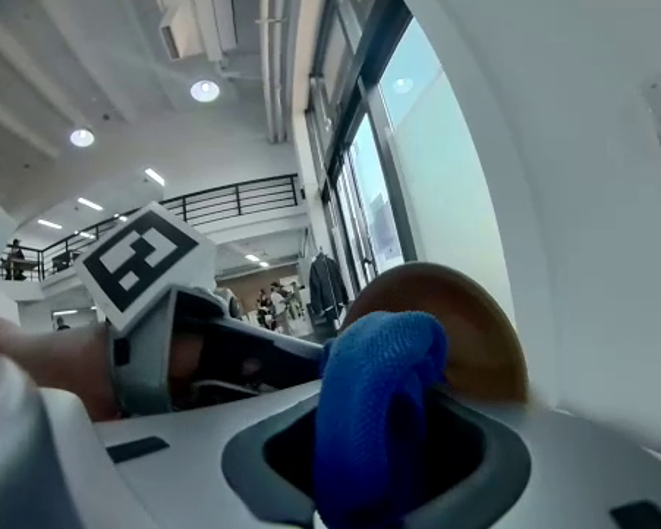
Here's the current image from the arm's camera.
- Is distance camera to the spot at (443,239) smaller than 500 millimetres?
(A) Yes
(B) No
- (B) No
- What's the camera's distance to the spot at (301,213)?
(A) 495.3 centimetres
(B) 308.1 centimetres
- (A) 495.3 centimetres
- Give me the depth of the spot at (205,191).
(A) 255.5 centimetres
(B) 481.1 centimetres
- (B) 481.1 centimetres
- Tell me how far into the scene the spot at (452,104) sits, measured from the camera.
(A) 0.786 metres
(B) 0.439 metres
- (A) 0.786 metres
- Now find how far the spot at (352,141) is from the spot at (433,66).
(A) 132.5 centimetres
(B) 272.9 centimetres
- (A) 132.5 centimetres
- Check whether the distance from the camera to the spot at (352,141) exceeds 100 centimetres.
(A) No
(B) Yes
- (B) Yes
